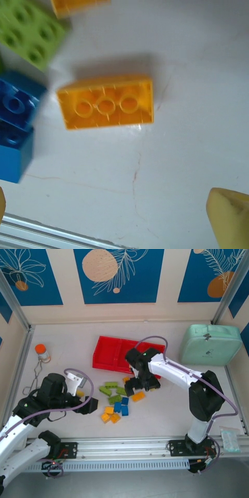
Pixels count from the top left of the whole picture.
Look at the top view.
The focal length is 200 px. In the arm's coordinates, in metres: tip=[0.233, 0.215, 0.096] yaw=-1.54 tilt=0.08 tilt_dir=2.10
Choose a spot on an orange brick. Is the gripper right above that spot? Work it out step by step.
Orange brick: pixel (105, 106)
Spot straight below the gripper: (112, 130)
Error right in the picture ≈ -0.006 m
Error up in the picture ≈ 0.016 m
Picture right, in the arm's axes = (cos(yaw), sin(yaw)) = (cos(-1.54), sin(-1.54)) = (0.031, -1.000)
Picture up, in the arm's axes = (-sin(yaw), cos(yaw)) = (1.000, 0.031)
Move = error right · picture right + error up · picture up = -0.006 · (0.031, -1.000) + 0.016 · (1.000, 0.031) = (0.016, 0.006) m
Target = tip + move = (0.233, 0.215) + (0.016, 0.006) = (0.249, 0.221) m
Distance to move = √(0.016² + 0.006²) = 0.017 m
Lined up (within 0.02 m)? 0.017 < 0.02, so yes
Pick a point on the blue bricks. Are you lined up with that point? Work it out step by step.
Blue bricks: pixel (8, 111)
Spot straight below the gripper: (112, 130)
Error right in the picture ≈ -0.078 m
Error up in the picture ≈ 0.009 m
Picture right, in the arm's axes = (cos(yaw), sin(yaw)) = (cos(-1.54), sin(-1.54)) = (0.031, -1.000)
Picture up, in the arm's axes = (-sin(yaw), cos(yaw)) = (1.000, 0.031)
Move = error right · picture right + error up · picture up = -0.078 · (0.031, -1.000) + 0.009 · (1.000, 0.031) = (0.007, 0.078) m
Target = tip + move = (0.233, 0.215) + (0.007, 0.078) = (0.240, 0.293) m
Distance to move = √(0.007² + 0.078²) = 0.078 m
Lined up (within 0.02 m)? 0.078 ≥ 0.02, so no
